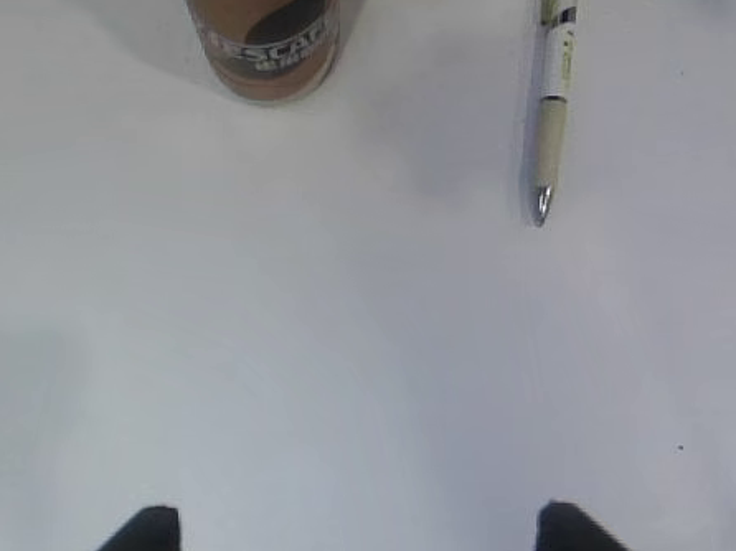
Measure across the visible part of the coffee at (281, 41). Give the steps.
True size: about 5.2 cm
Endpoints: (202, 41), (335, 41)
Apparent size = 335 - 202 = 133 px
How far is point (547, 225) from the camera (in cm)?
35.6
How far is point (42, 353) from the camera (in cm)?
35.1
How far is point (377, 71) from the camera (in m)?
0.360
